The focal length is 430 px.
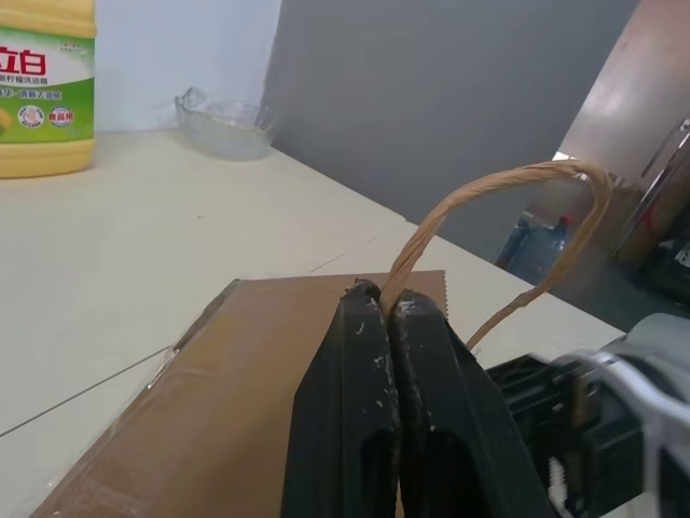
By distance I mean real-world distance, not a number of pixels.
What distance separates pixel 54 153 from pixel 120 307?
229mm

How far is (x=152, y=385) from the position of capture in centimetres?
27.4

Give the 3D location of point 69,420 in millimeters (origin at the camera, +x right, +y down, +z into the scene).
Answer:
(-156, 90, 239)

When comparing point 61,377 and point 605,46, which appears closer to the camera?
point 61,377

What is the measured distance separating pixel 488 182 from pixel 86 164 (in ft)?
1.71

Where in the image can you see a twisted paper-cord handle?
(467, 192)

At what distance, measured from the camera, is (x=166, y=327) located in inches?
12.60

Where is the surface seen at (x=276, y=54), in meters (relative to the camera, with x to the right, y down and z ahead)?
(-0.124, -0.381, 0.776)

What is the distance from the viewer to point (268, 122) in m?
0.76

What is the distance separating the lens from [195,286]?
37.0 cm

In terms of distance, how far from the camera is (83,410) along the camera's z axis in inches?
9.71

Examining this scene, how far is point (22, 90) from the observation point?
0.39 meters

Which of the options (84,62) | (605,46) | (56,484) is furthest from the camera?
(605,46)

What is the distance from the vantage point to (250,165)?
662 mm

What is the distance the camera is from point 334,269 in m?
0.47

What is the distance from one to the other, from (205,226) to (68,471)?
0.939ft

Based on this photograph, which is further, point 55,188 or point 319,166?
point 319,166

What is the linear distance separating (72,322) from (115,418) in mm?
90
